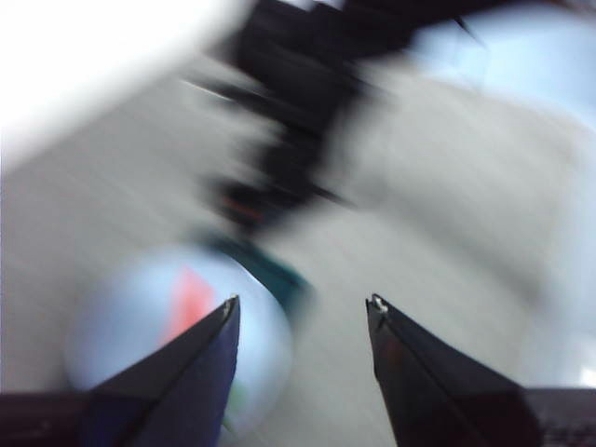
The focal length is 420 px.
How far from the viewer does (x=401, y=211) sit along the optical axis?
59.3 centimetres

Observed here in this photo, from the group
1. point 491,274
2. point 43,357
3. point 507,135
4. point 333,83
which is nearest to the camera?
point 333,83

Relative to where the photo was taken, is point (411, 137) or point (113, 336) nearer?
point (113, 336)

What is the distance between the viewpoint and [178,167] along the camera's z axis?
651 millimetres

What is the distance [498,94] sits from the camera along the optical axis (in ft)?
2.574

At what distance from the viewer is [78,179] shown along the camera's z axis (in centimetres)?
63.1

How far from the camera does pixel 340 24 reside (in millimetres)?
270

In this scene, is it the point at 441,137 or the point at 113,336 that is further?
the point at 441,137

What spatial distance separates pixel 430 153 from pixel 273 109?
0.442 meters

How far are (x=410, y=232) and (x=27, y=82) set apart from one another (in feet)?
2.024

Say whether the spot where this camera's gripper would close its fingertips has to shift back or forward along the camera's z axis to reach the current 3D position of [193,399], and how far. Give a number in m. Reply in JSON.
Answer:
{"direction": "back", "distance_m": 0.042}

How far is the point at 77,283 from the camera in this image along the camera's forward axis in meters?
0.512

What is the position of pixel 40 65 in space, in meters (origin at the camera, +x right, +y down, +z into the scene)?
(-0.410, -0.246, 0.657)

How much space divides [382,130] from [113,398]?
0.694 m

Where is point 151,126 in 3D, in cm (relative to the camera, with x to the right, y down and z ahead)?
(-25.8, -16.4, 71.2)

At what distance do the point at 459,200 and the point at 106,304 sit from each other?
48.3cm

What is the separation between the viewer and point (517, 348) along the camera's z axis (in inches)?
18.12

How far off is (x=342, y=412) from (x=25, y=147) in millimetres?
624

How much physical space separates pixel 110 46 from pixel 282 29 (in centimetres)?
60.6

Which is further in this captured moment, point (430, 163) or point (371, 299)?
point (430, 163)

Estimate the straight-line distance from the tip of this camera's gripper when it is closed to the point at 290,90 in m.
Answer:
0.193

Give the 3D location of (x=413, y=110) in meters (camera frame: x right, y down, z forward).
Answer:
(0.192, -0.201, 0.749)

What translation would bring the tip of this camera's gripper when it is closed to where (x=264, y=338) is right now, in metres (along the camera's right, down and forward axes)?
(-0.044, 0.097, 0.326)

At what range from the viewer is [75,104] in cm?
73.7

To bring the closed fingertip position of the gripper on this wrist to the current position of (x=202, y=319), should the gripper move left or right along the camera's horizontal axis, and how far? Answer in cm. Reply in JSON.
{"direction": "left", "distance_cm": 2.7}

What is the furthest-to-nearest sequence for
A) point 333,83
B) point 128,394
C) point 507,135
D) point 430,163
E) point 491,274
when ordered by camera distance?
point 507,135
point 430,163
point 491,274
point 333,83
point 128,394

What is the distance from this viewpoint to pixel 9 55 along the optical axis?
611mm
